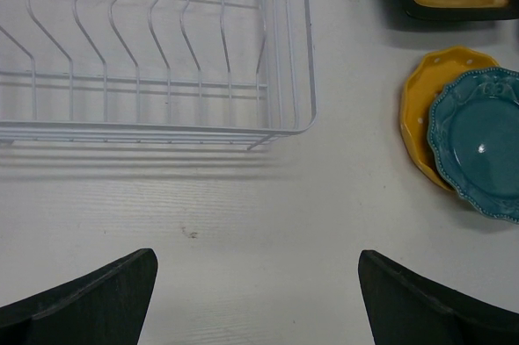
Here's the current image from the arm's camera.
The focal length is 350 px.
If the orange-yellow dotted plate near (x=441, y=68) were shoved to the left across the picture, would it head toward the edge or the middle? the middle
If the photo were rotated 180 degrees, which side would the teal scalloped plate near (x=491, y=126) end up on, left or right? left
Moving sideways at a steady speed, the orange-yellow dotted plate near (x=441, y=68) would exit the picture slowest by heading which way, left or right? left
